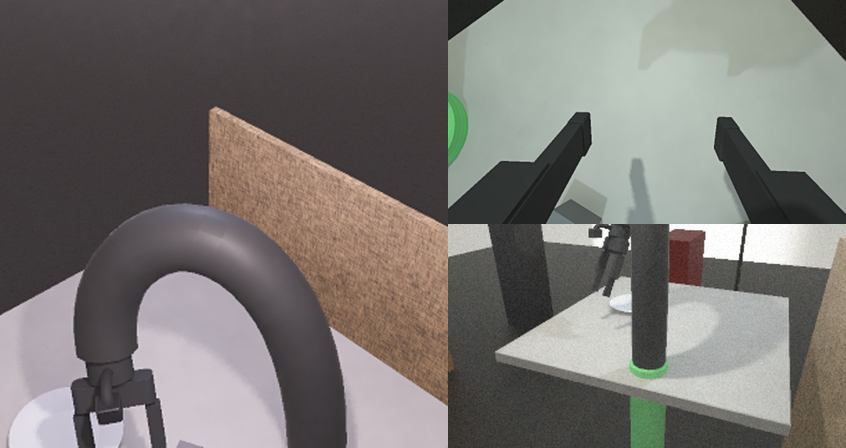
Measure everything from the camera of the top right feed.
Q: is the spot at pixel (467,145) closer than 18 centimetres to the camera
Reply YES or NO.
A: NO
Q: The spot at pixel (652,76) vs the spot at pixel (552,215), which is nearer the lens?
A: the spot at pixel (552,215)
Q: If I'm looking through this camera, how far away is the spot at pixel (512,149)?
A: It's roughly 27.0 centimetres from the lens.
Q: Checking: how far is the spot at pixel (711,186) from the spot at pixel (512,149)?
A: I get 20.7 centimetres.
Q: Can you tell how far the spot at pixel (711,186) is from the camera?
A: I'd say 24.2 centimetres.
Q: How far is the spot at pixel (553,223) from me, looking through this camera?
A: 21.9 centimetres, roughly.
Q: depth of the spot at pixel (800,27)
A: It's roughly 24.5 centimetres from the lens.
